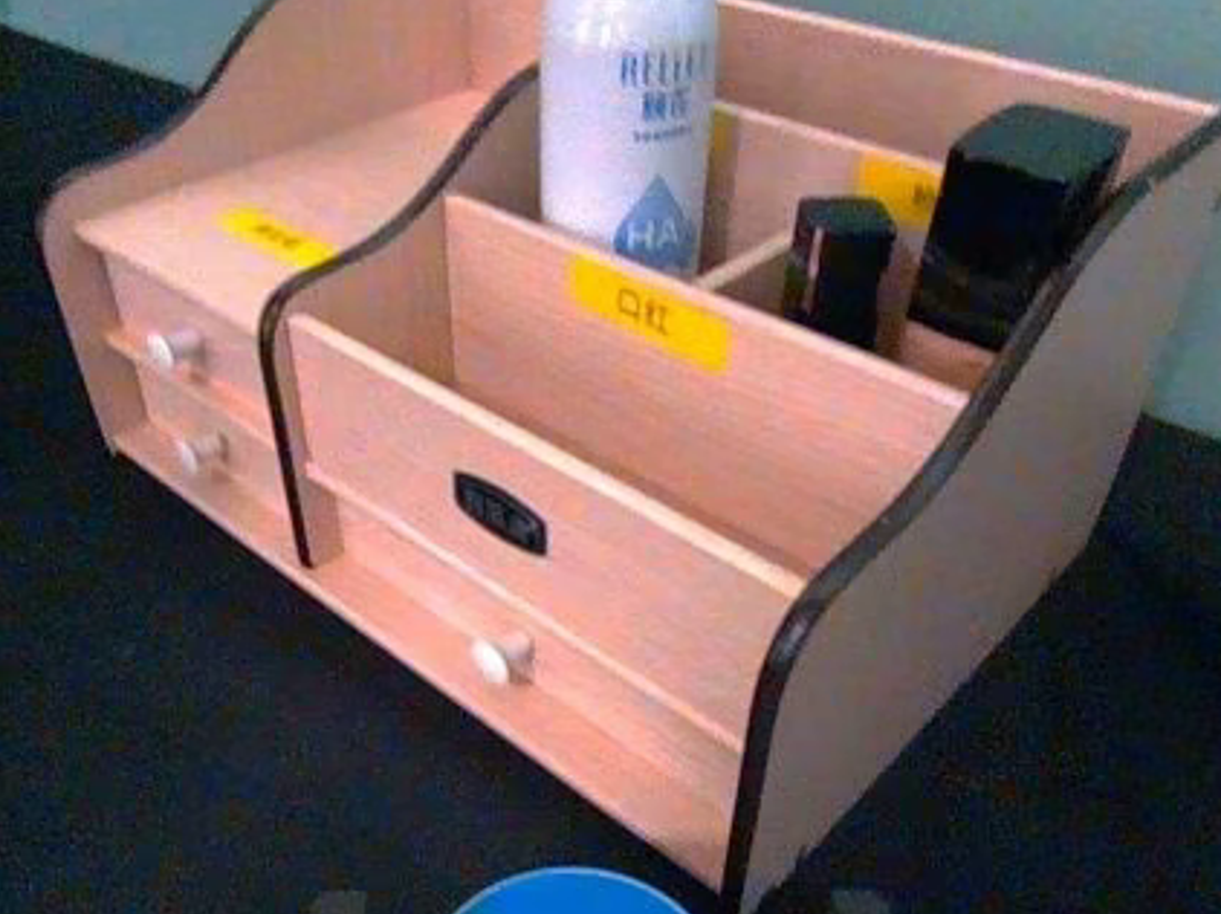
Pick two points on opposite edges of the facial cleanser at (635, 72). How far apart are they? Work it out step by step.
Actual size ≈ 4.3 cm
Opposite edges: (541, 70), (714, 75)
Size in pixels = √((714 − 541)² + (75 − 70)²) = 173 px
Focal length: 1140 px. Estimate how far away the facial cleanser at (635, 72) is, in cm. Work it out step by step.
Depth = focal length × actual size / size in pixels = 1140 × 4.3 / 173 = 28.3 cm
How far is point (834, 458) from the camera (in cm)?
26.2
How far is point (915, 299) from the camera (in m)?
0.252
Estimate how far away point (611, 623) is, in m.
0.256
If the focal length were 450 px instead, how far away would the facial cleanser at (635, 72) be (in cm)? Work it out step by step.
Depth = focal length × actual size / size in pixels = 450 × 4.3 / 173 = 11.2 cm
